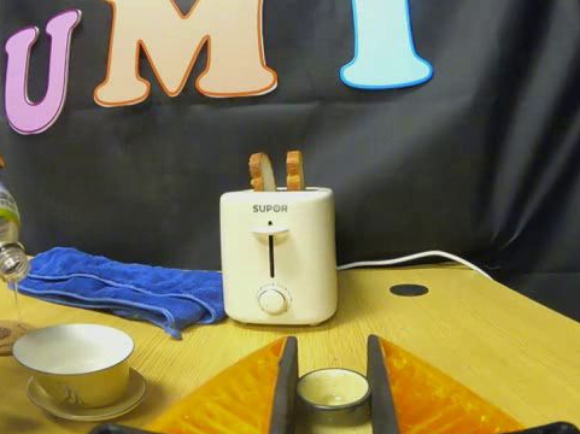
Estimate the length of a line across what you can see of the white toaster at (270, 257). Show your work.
Actual size ≈ 13.2 cm
Edges: (221, 259), (334, 255)
Size in the image = sqrt((334 - 221)^2 + (259 - 255)^2) = 113 px
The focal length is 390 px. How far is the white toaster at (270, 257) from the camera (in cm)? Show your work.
Depth = focal length * actual size / size in the image = 390 * 13.2 / 113 = 45.6 cm
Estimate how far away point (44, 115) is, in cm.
75.4
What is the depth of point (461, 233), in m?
0.720
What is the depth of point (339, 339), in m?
0.392
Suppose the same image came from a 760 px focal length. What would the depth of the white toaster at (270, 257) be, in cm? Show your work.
Depth = focal length * actual size / size in the image = 760 * 13.2 / 113 = 88.8 cm
